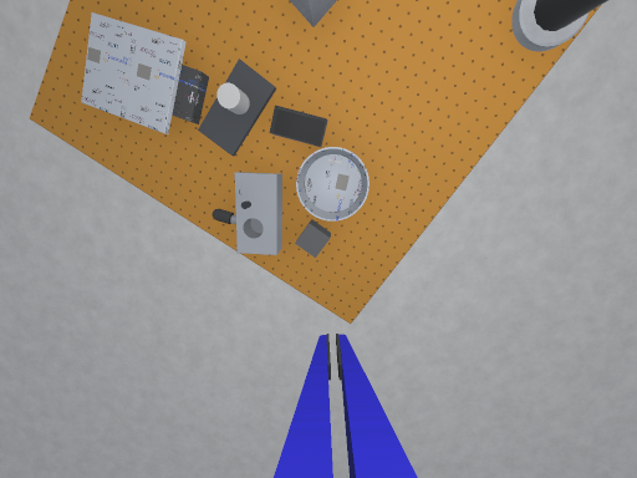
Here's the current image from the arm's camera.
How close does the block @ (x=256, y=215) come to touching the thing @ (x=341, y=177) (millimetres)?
31 mm
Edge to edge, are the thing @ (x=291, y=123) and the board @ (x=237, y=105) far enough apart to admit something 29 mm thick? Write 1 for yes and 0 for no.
0
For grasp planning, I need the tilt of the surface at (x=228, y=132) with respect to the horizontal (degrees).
0°
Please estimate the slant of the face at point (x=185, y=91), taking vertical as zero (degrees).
90°
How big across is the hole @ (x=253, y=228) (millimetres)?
33 mm
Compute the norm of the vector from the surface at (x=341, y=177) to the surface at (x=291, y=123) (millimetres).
116 mm
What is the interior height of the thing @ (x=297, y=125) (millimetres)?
19 mm
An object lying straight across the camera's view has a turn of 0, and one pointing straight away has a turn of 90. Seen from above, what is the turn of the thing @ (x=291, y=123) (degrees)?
14°
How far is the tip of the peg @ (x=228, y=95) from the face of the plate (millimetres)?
43 mm
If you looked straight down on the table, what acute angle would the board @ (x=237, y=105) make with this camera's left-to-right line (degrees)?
53°
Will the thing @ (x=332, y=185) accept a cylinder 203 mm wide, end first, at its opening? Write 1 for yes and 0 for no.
0
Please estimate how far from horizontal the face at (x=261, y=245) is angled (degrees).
0°
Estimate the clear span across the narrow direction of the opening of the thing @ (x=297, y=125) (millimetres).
37 mm
